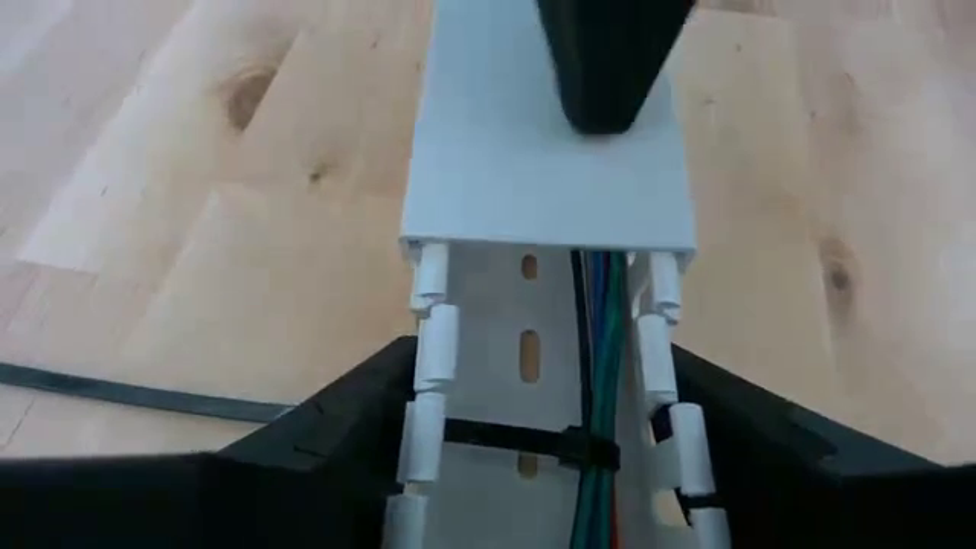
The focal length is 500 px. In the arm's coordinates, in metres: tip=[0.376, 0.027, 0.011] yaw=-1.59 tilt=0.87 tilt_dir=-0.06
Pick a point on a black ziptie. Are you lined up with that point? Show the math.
Black ziptie: pixel (519, 447)
Spot straight below the gripper: (529, 390)
Error right in the picture: about -0.003 m
Error up in the picture: about -0.014 m
Picture right, in the arm's axes = (cos(yaw), sin(yaw)) = (cos(-1.59), sin(-1.59)) = (-0.019, -1.000)
Picture up, in the arm's axes = (-sin(yaw), cos(yaw)) = (1.000, -0.019)
Move = error right * picture right + error up * picture up = -0.003 * (-0.019, -1.000) + (-0.014) * (1.000, -0.019) = (-0.014, 0.003) m
Target = tip + move = (0.376, 0.027) + (-0.014, 0.003) = (0.362, 0.030) m
Length of the move = sqrt((-0.014)^2 + 0.003^2) = 0.014 m
Lined up (within 0.02 m)? 0.014 < 0.02, so yes
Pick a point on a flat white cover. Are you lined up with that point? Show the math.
Flat white cover: pixel (549, 153)
Spot straight below the gripper: (529, 390)
Error right in the picture: about 0.001 m
Error up in the picture: about 0.033 m
Picture right, in the arm's axes = (cos(yaw), sin(yaw)) = (cos(-1.59), sin(-1.59)) = (-0.019, -1.000)
Picture up, in the arm's axes = (-sin(yaw), cos(yaw)) = (1.000, -0.019)
Move = error right * picture right + error up * picture up = 0.001 * (-0.019, -1.000) + 0.033 * (1.000, -0.019) = (0.033, -0.002) m
Target = tip + move = (0.376, 0.027) + (0.033, -0.002) = (0.409, 0.025) m
Length of the move = sqrt(0.033^2 + (-0.002)^2) = 0.033 m
Lined up (within 0.02 m)? 0.033 >= 0.02, so no
